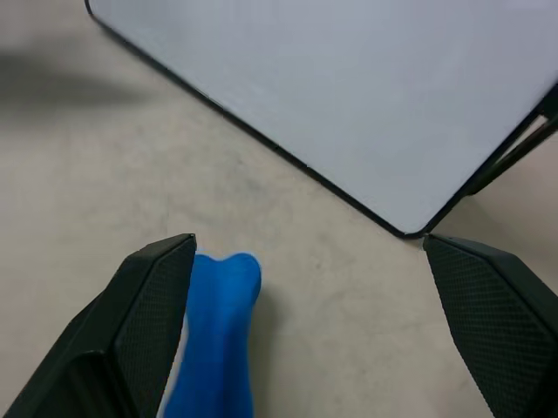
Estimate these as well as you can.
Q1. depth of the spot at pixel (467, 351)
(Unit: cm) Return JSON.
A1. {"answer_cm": 8.1}

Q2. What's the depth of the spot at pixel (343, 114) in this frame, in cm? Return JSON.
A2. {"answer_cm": 19.4}

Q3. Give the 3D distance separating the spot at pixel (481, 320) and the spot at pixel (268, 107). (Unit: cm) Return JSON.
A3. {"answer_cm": 17.9}

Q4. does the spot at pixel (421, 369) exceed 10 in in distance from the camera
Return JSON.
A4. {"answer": false}

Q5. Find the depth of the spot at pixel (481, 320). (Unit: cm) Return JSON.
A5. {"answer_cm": 7.5}

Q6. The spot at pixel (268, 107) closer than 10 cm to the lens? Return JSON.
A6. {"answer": false}

